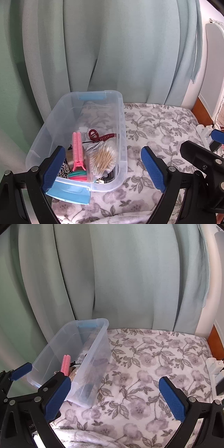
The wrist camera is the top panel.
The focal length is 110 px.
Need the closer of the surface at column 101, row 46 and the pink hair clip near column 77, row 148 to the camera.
the pink hair clip near column 77, row 148

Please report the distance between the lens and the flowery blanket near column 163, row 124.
about 451mm

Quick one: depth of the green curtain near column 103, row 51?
about 355mm

